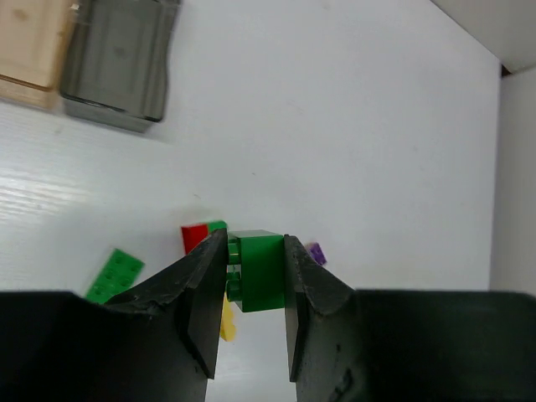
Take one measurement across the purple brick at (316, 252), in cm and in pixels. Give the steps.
True size ≈ 3.3 cm
Edge pixels: (310, 243), (324, 264)
Apparent size = √((324 − 310)² + (264 − 243)²) = 25 px
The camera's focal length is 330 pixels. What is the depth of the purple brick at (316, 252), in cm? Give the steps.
Depth = focal length × true size / apparent size = 330 × 3.3 / 25 = 43.6 cm
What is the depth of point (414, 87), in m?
0.59
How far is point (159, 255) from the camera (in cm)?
34.2
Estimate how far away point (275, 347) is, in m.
0.03
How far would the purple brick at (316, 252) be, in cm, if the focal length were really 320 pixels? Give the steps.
Depth = focal length × true size / apparent size = 320 × 3.3 / 25 = 42.2 cm
